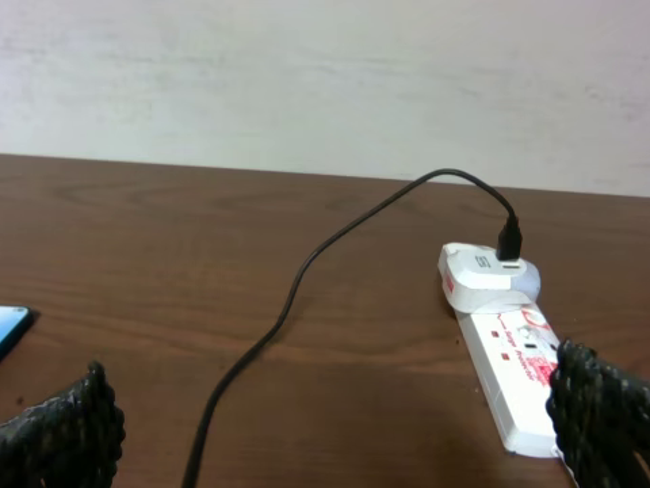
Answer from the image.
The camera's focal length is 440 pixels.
- Check whether the distance from the camera to the socket @ 508,366 exceeds 59 centimeters. (yes/no)
= no
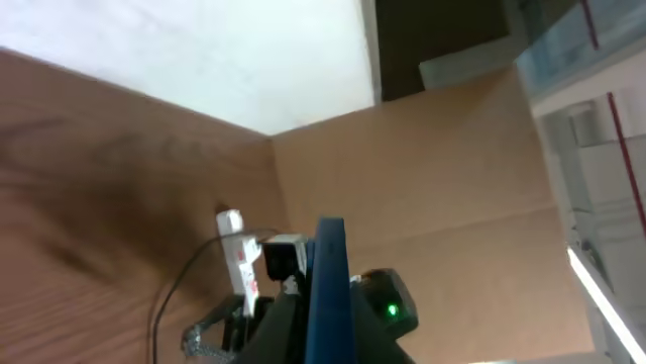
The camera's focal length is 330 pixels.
- Check whether the distance from the camera to the phone @ 328,294 exceeds 5 centimeters. (yes/no)
= yes
